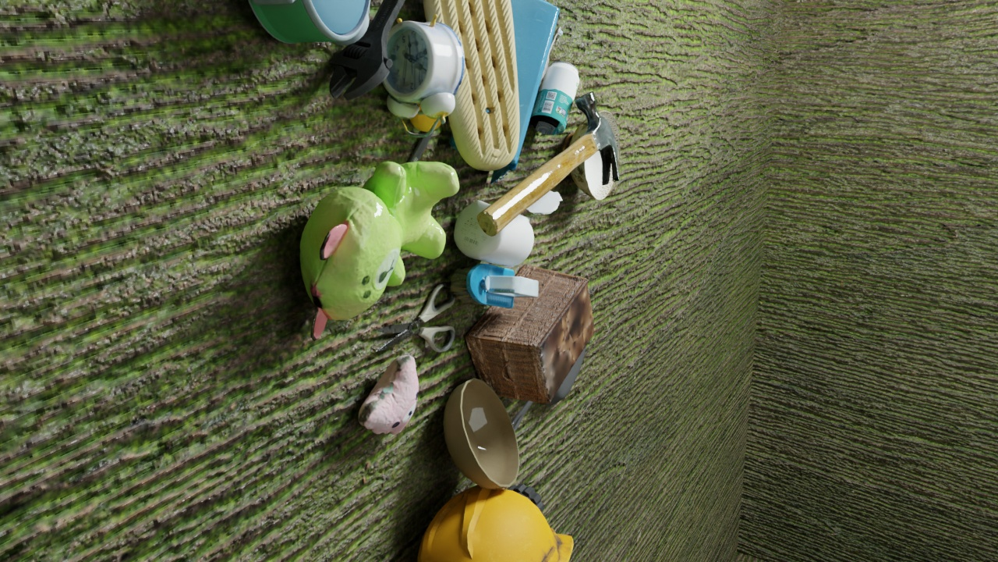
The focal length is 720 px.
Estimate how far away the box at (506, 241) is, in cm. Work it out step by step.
Edge pixels: (456, 220), (557, 207)
Physical span parallel to the image plane ≈ 13.9 cm
Apparent span = sqrt((557 - 456)^2 + (220 - 207)^2) = 102 px
Depth = focal length * physical span / apparent span = 720 * 13.9 / 102 = 98.1 cm
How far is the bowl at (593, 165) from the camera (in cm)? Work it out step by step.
Edge pixels: (600, 111), (602, 199)
Physical span parallel to the image plane ≈ 14.6 cm
Apparent span = sqrt((602 - 600)^2 + (199 - 111)^2) = 88 px
Depth = focal length * physical span / apparent span = 720 * 14.6 / 88 = 119.5 cm
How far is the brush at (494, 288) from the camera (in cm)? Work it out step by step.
Edge pixels: (451, 276), (538, 295)
Physical span parallel to the image plane ≈ 12.0 cm
Apparent span = sqrt((538 - 451)^2 + (295 - 276)^2) = 89 px
Depth = focal length * physical span / apparent span = 720 * 12.0 / 89 = 97.1 cm
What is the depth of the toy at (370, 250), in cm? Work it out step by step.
Edge pixels: (303, 284), (456, 172)
Physical span parallel to the image plane ≈ 19.3 cm
Apparent span = sqrt((456 - 303)^2 + (284 - 172)^2) = 190 px
Depth = focal length * physical span / apparent span = 720 * 19.3 / 190 = 73.1 cm
